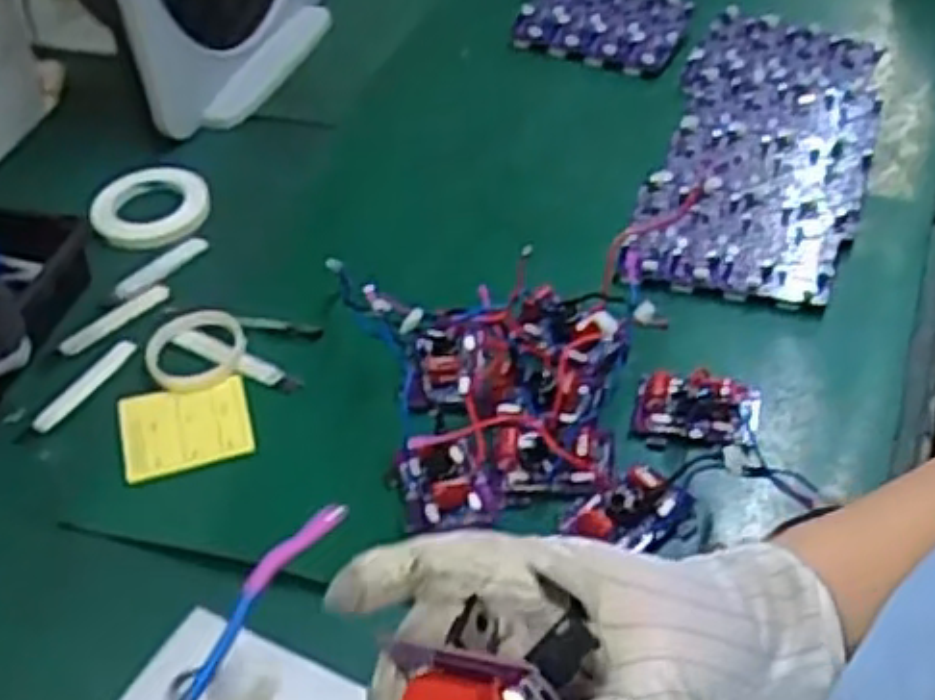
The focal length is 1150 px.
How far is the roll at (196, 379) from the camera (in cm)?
103.5
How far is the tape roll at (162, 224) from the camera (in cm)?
119.2
